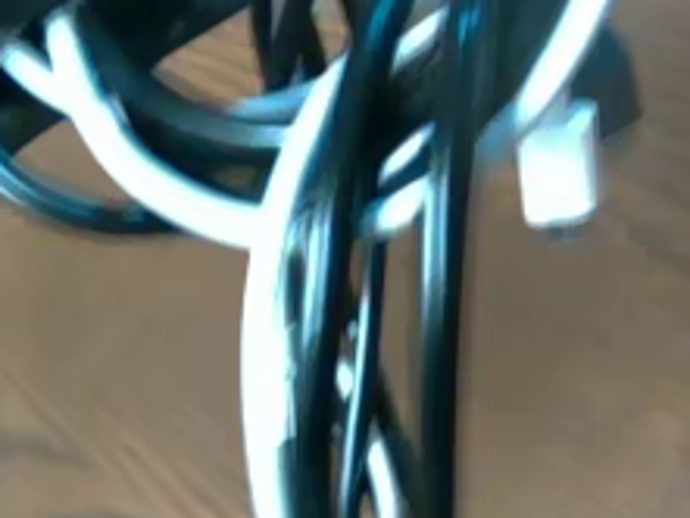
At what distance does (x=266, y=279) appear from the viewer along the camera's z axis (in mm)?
96

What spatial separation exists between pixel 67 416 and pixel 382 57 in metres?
0.42

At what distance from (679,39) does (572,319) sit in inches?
4.83

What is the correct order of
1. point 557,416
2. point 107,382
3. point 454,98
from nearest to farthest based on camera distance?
1. point 454,98
2. point 557,416
3. point 107,382

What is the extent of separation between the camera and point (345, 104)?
0.10 m

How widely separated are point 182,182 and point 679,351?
0.937 ft

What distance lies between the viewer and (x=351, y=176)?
9.5 cm

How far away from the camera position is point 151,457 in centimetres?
44.7

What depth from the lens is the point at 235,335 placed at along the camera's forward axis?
45.7 centimetres

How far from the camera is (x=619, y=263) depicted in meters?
0.38

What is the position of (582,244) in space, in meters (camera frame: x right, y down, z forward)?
(0.088, -0.004, 0.393)

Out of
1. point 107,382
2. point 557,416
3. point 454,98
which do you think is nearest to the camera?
point 454,98

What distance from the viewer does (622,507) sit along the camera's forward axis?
1.107 ft

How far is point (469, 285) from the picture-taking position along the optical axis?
0.41m

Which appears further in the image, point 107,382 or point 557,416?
point 107,382

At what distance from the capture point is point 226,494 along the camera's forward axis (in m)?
0.42

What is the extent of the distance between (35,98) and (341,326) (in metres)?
0.05

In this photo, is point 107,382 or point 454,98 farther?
point 107,382

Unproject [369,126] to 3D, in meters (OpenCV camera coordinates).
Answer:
(0.002, -0.012, 0.096)

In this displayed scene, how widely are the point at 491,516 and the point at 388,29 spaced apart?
28.7 centimetres

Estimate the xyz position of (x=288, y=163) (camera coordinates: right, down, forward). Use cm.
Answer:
(-0.5, -0.9, 9.6)

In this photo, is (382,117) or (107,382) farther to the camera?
(107,382)

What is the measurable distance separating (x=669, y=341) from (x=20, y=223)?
37.8cm
